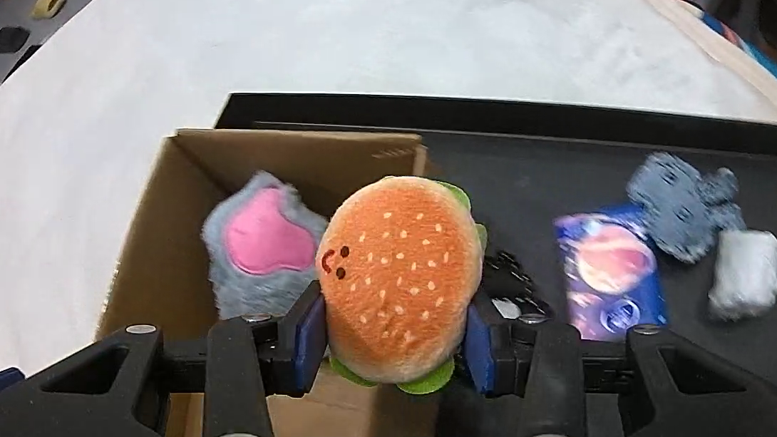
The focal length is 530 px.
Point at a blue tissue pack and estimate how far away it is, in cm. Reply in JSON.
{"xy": [605, 248], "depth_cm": 26.3}
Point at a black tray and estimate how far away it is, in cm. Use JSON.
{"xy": [530, 164], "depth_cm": 32.5}
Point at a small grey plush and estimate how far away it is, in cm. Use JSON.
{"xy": [261, 235], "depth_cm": 25.8}
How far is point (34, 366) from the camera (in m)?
0.357
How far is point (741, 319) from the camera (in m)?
0.239
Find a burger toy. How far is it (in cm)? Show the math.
Location: (400, 251)
Endpoints: (316, 266), (472, 296)
Span in pixels = sqrt((472 - 316)^2 + (296 - 266)^2) = 159 px
Physical span ≈ 3.8 cm
Distance = focal length * physical span / span in pixels = 530 * 3.8 / 159 = 12.7 cm
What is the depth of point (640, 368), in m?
0.075
